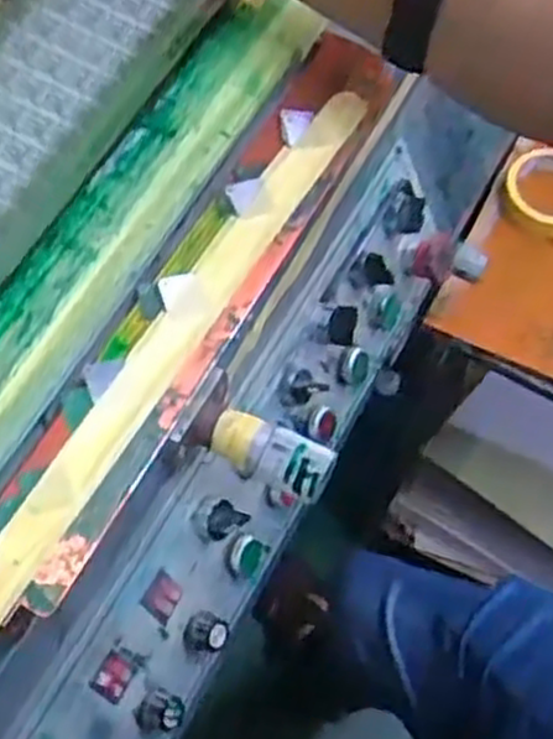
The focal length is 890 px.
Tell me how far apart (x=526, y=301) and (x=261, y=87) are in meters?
0.506

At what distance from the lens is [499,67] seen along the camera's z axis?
445mm

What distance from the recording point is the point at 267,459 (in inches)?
20.41

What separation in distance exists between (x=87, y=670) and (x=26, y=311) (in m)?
0.216

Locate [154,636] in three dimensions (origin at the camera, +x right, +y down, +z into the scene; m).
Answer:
(-0.078, 0.170, 0.547)

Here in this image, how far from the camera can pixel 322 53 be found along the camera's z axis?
1.771 feet

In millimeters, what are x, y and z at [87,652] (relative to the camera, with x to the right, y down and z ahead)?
(-113, 169, 507)

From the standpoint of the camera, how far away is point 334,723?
1.192m

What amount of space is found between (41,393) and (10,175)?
11.7 centimetres

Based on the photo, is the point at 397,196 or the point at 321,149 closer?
the point at 321,149

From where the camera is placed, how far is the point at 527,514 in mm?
1229

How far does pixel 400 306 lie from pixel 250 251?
23.9 cm

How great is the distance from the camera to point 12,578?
1.245ft

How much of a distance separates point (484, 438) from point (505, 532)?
135 millimetres

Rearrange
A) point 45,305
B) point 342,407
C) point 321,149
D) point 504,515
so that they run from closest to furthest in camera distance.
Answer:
point 45,305 < point 321,149 < point 342,407 < point 504,515

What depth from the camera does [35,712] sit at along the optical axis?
48.1cm

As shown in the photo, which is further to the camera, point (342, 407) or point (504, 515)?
point (504, 515)

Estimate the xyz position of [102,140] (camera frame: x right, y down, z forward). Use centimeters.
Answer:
(-9.4, -12.1, 49.1)

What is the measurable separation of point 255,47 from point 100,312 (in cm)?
20.9

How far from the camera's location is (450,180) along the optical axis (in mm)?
770

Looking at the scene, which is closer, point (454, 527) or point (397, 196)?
point (397, 196)

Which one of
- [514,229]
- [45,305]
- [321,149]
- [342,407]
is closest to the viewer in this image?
[45,305]

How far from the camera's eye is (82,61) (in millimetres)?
491
